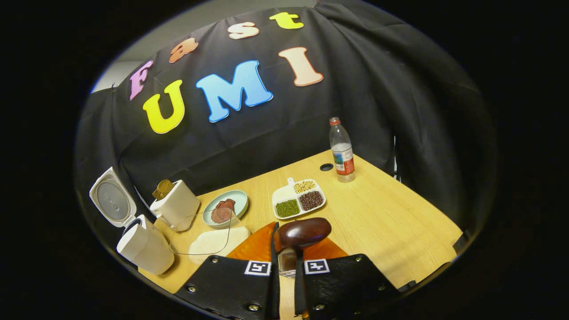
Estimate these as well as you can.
1. width of the white divided tray in m? Format: JSON
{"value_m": 0.159}
